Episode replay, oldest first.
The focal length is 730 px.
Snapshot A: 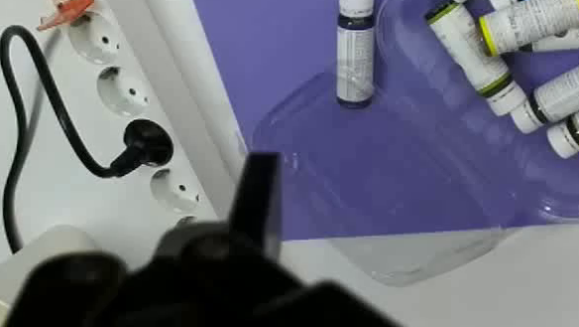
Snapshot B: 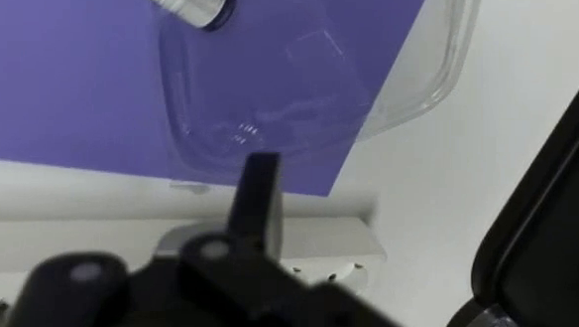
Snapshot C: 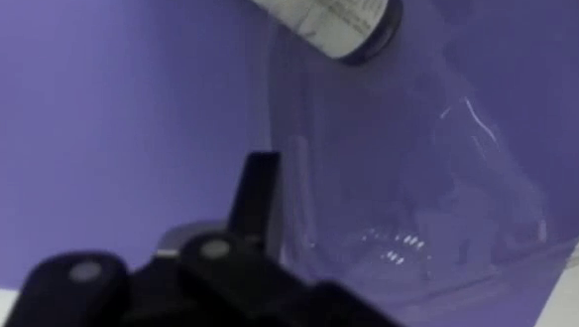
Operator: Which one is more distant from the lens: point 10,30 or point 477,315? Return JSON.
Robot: {"value": "point 477,315"}
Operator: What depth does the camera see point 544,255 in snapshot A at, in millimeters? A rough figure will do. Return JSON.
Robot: {"value_mm": 525}
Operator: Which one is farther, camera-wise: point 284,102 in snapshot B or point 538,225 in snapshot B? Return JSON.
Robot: {"value": "point 538,225 in snapshot B"}
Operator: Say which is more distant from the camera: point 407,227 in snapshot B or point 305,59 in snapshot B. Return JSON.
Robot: {"value": "point 407,227 in snapshot B"}
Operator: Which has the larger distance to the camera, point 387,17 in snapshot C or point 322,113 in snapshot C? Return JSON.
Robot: {"value": "point 322,113 in snapshot C"}
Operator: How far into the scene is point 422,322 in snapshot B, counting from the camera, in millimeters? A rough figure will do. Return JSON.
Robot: {"value_mm": 587}
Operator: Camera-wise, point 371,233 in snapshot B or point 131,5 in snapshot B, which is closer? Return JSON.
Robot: {"value": "point 131,5 in snapshot B"}
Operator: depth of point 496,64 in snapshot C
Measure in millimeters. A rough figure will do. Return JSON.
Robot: {"value_mm": 226}
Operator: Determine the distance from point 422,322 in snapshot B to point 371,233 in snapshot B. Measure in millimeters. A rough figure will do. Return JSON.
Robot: {"value_mm": 156}
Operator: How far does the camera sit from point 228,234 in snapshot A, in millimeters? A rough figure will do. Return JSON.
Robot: {"value_mm": 122}
